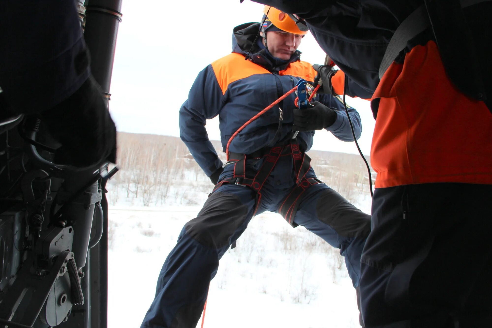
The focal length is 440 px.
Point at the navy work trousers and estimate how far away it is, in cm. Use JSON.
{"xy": [227, 229], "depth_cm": 184.1}
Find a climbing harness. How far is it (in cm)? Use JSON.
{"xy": [273, 160], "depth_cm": 209.9}
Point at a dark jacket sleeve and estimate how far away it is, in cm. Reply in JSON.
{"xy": [197, 119], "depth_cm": 235.3}
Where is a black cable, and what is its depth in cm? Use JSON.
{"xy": [353, 134], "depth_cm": 145.4}
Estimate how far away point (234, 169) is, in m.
2.11
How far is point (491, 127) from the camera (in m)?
1.09
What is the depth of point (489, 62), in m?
1.11
